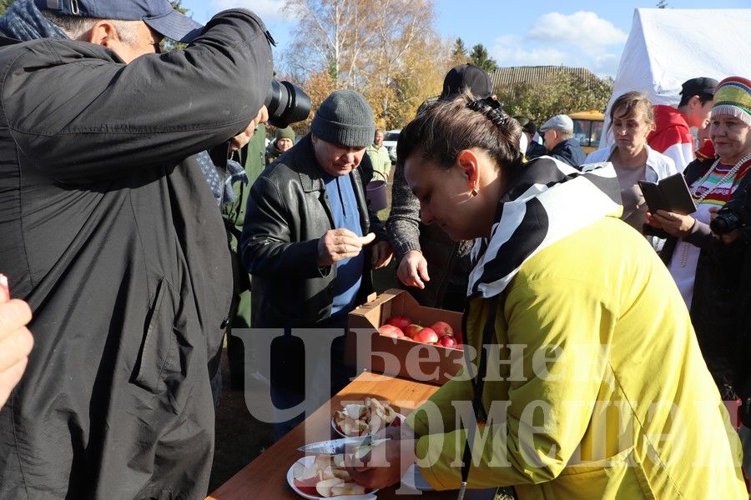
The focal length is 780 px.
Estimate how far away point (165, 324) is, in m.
1.38
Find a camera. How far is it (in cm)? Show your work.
Position in the image: (286, 104)
Endpoints: (272, 80), (297, 121)
Span in pixels = √((297 - 272)² + (121 - 80)²) = 48 px
True span ≈ 10.8 cm
Depth = focal length · true span / span in pixels = 780 · 10.8 / 48 = 175.5 cm
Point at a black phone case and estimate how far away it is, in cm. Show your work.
Position in the image: (668, 195)
Endpoints: (639, 187), (695, 204)
Span in pixels = √((695 - 639)² + (204 - 187)²) = 59 px
True span ≈ 18.5 cm
Depth = focal length · true span / span in pixels = 780 · 18.5 / 59 = 244.6 cm
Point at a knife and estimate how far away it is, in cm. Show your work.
Position in the image: (336, 446)
Endpoints: (298, 450), (381, 438)
Span in pixels = √((381 - 298)² + (450 - 438)²) = 84 px
True span ≈ 17.5 cm
Depth = focal length · true span / span in pixels = 780 · 17.5 / 84 = 162.5 cm
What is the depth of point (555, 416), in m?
1.29
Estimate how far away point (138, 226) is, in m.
1.36
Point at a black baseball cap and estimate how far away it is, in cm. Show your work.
Position in the image: (466, 82)
Endpoints: (443, 83), (490, 81)
Span in pixels = √((490 - 443)² + (83 - 81)²) = 47 px
True span ≈ 16.5 cm
Depth = focal length · true span / span in pixels = 780 · 16.5 / 47 = 273.8 cm
